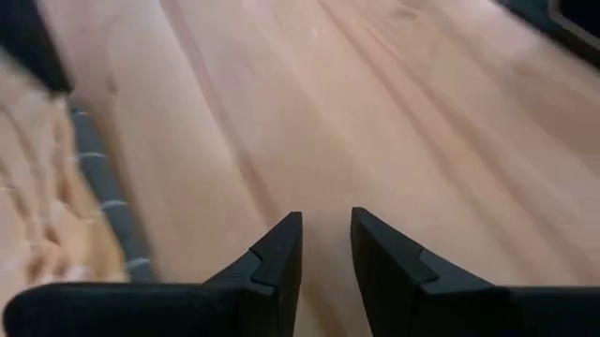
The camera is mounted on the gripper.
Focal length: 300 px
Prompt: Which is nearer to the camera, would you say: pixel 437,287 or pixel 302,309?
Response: The nearer one is pixel 437,287.

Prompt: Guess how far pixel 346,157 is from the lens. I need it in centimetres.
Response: Depth: 12.3 centimetres.

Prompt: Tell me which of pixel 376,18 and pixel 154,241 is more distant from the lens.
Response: Pixel 376,18 is farther.

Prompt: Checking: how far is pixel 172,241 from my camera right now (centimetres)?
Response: It's roughly 12.5 centimetres from the lens.

